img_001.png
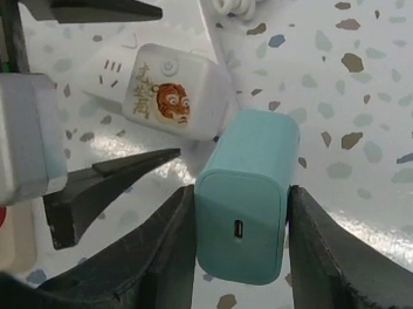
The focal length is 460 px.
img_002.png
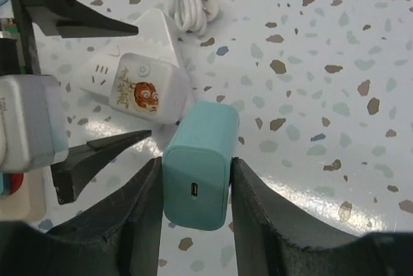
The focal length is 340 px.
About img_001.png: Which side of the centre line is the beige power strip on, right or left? left
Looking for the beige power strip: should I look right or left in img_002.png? left
